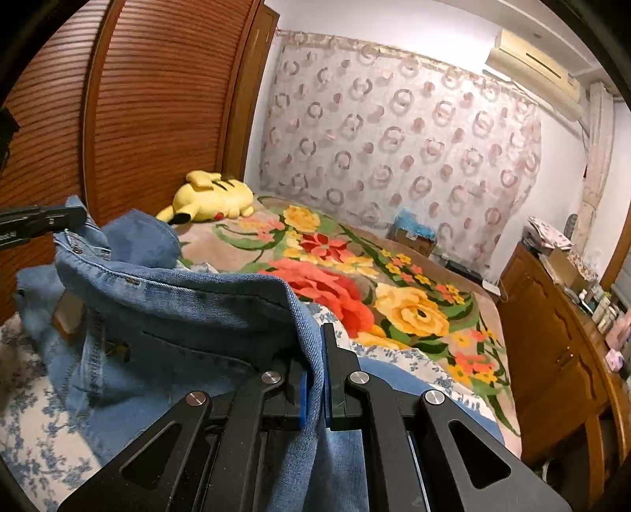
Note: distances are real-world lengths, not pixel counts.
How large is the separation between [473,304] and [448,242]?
0.87m

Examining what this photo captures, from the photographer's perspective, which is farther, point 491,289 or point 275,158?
point 275,158

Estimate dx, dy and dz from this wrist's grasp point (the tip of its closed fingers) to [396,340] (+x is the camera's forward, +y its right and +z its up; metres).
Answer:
(0.524, 0.221, -0.162)

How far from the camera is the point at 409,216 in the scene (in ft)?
5.49

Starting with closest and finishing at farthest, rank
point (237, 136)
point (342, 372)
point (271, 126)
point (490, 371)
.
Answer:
1. point (342, 372)
2. point (490, 371)
3. point (237, 136)
4. point (271, 126)

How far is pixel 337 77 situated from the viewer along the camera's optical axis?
1442 millimetres

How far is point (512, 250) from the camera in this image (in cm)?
147.4

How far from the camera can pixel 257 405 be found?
0.07 m

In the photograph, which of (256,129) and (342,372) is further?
(256,129)

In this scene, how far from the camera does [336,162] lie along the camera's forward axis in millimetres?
1755

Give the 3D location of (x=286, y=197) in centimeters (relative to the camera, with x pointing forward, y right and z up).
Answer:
(201.4, -24.7, 59.2)

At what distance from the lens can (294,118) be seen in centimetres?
169.4

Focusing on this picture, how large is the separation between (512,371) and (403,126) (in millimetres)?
1754

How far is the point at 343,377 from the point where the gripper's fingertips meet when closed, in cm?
4.6

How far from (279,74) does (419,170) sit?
4.423 feet

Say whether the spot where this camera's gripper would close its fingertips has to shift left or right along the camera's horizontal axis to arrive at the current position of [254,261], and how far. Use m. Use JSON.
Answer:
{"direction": "left", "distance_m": 0.196}

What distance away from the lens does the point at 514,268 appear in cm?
142.5

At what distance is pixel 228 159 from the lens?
3.573 feet

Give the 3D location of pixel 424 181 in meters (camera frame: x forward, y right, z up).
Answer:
(1.591, 0.768, 0.623)

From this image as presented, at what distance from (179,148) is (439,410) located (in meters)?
1.06

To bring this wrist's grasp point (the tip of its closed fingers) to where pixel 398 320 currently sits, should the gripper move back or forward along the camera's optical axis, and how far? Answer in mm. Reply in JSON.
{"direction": "forward", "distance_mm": 604}

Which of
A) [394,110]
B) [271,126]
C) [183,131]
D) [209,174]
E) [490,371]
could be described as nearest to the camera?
[490,371]

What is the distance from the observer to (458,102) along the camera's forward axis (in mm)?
1230

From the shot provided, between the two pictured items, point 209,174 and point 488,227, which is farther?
point 488,227

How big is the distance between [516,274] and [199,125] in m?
2.09

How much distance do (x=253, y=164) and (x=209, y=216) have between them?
133.1 centimetres

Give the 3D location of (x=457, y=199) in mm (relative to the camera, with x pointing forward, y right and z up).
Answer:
(1536, 1009, 496)
